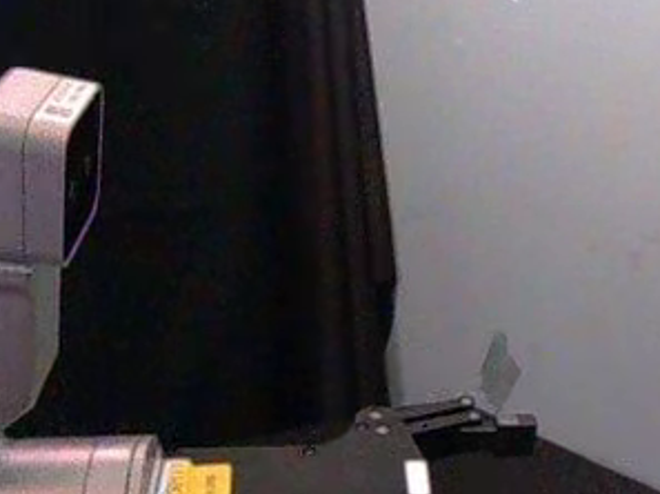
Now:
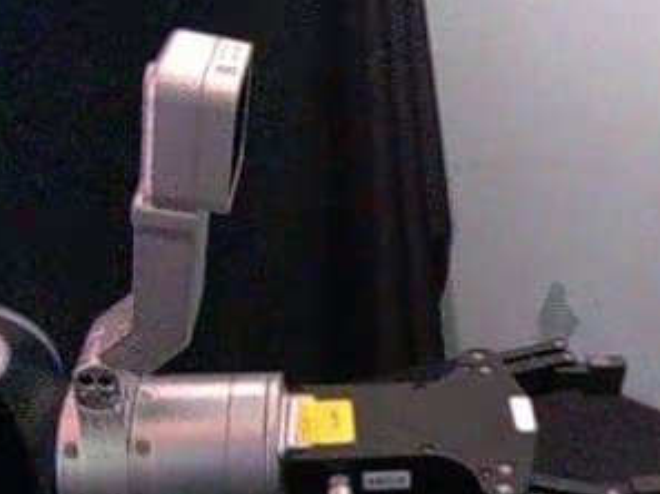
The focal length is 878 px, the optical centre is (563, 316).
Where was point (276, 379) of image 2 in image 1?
[146, 443]
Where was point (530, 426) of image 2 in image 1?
[424, 492]
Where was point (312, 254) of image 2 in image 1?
[251, 302]
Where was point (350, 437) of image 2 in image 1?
out of view
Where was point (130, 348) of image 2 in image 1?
out of view
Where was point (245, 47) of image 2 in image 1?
[90, 88]
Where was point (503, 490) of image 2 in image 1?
out of view
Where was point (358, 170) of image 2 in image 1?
[301, 216]
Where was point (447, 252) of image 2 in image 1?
[392, 300]
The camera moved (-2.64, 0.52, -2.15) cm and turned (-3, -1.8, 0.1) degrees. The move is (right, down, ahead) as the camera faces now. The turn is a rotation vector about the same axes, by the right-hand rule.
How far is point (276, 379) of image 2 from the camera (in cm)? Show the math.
In image 1: (146, 443)
Lens distortion: small
Without the rotation = (146, 443) rotated by (3, 1.8, -0.1) degrees = (182, 396)
Parallax in x = 182 - 276 = -94 px
Pixels from centre = 182 - 563 = -381 px
Depth = (focal length * move right - pixels from centre * move ahead) / parallax = (878 * (-2.64) - (-381) * (-2.15)) / (-94) = (-2317.92 - 819.15) / (-94) = -3137.07 / (-94) = 33.4 cm
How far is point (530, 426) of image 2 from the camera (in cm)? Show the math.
In image 1: (424, 492)
Lens distortion: small
Without the rotation = (424, 492) rotated by (3, 1.8, -0.1) degrees = (454, 444)
Parallax in x = 454 - 530 = -76 px
Pixels from centre = 454 - 563 = -109 px
Depth = (focal length * move right - pixels from centre * move ahead) / parallax = (878 * (-2.64) - (-109) * (-2.15)) / (-76) = (-2317.92 - 234.35) / (-76) = -2552.27 / (-76) = 33.6 cm
